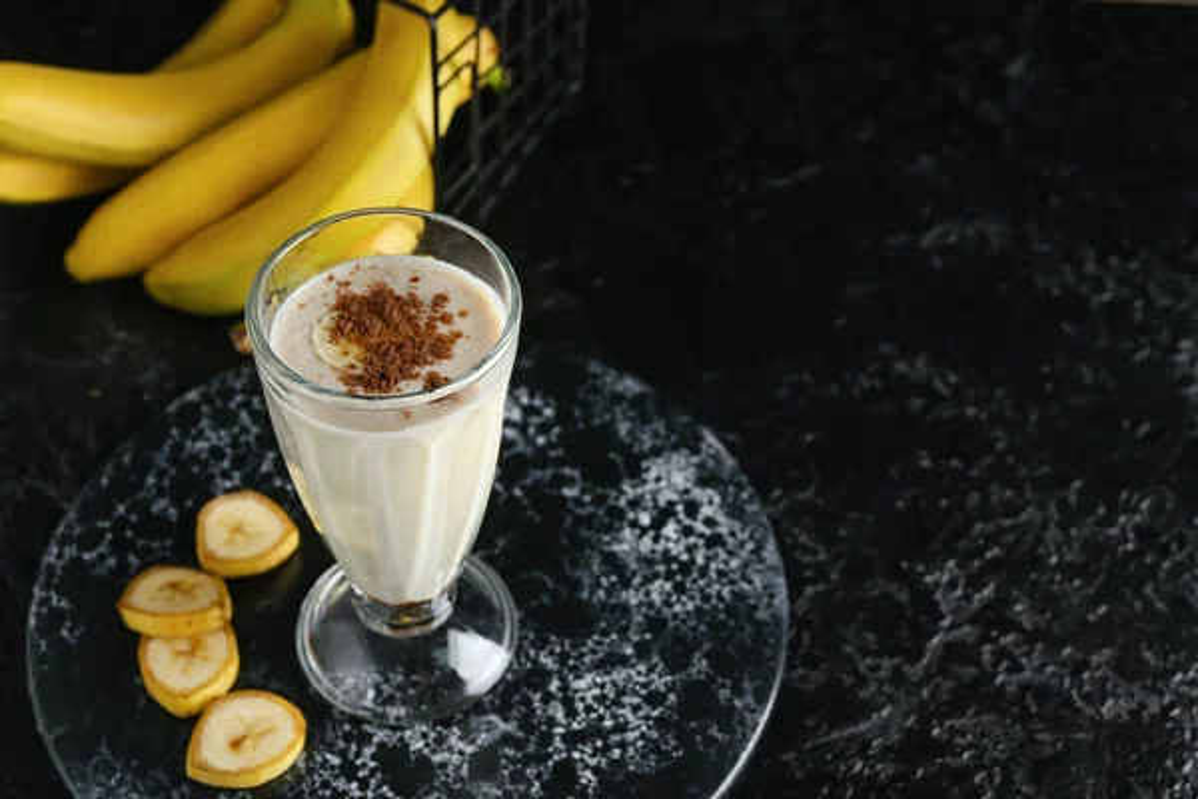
* **lens-to-banana milkshake glass at (394, 452) distance:** 70.9 cm
* **point (1093, 644) observed depth:** 81.4 cm
* **the yellow banana at (212, 176) camera depth:** 89.4 cm
* **Distance (the yellow banana at (212, 176), the banana milkshake glass at (394, 452)):** 22.6 cm
* **straight-line distance the glass rim at (380, 398) to the creamy milkshake at (394, 448):** 2.7 cm
* **farther object (point (226, 456) | the glass rim at (380, 398)):** Point (226, 456)
* **which nearer point (1089, 488) vs the creamy milkshake at (394, 448):** The creamy milkshake at (394, 448)
